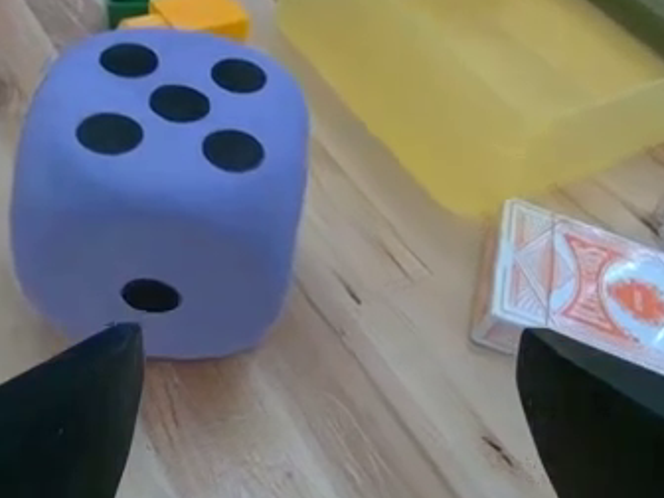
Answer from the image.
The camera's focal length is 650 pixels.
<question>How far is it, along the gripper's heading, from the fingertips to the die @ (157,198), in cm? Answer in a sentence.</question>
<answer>The gripper's remaining advance to be level with the die @ (157,198) is 5.8cm.</answer>
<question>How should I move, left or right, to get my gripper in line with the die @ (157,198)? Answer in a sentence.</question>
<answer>Compared with the jaws, the die @ (157,198) is off to the left.</answer>
